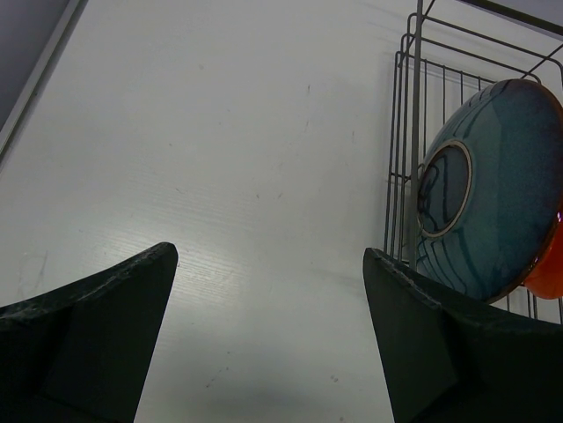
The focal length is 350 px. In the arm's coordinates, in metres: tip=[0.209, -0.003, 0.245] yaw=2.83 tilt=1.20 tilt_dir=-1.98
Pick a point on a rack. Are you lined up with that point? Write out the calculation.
Rack: pixel (413, 101)
Spot straight below the gripper: (225, 294)
Error right in the picture ≈ 0.239 m
Error up in the picture ≈ 0.263 m
Picture right, in the arm's axes = (cos(yaw), sin(yaw)) = (cos(2.83), sin(2.83)) = (-0.952, 0.307)
Picture up, in the arm's axes = (-sin(yaw), cos(yaw)) = (-0.307, -0.952)
Move = error right × picture right + error up × picture up = 0.239 × (-0.952, 0.307) + 0.263 × (-0.307, -0.952) = (-0.308, -0.177) m
Goal = tip + move = (0.209, -0.003) + (-0.308, -0.177) = (-0.099, -0.180) m
Distance to move = √((-0.308)² + (-0.177)²) = 0.355 m
Lined up (within 0.02 m)? 0.355 ≥ 0.02, so no
